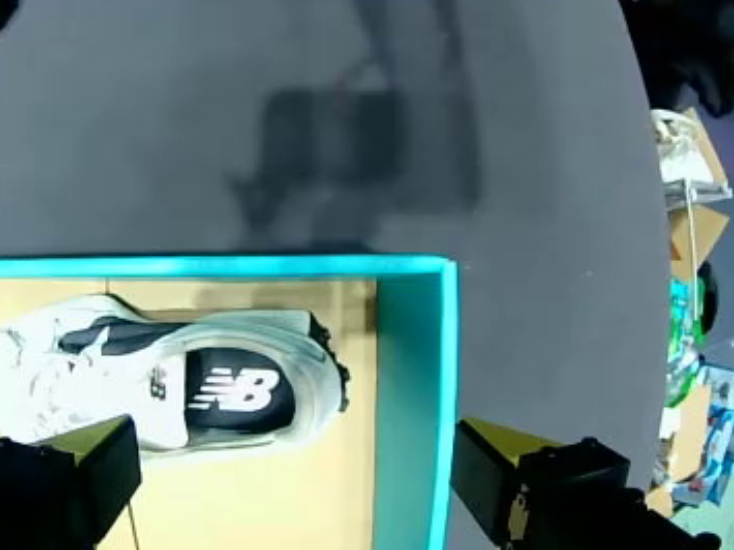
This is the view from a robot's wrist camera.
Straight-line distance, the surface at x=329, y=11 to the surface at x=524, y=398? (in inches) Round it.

15 in

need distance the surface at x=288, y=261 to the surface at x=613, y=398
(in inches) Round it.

15 in

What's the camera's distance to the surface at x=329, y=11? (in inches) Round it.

13 in

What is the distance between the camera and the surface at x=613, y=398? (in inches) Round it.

16 in

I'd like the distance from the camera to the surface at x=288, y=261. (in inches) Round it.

8 in

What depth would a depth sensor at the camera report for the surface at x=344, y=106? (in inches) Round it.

13 in

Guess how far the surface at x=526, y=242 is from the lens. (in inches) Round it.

15 in

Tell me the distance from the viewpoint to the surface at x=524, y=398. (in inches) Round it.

15 in

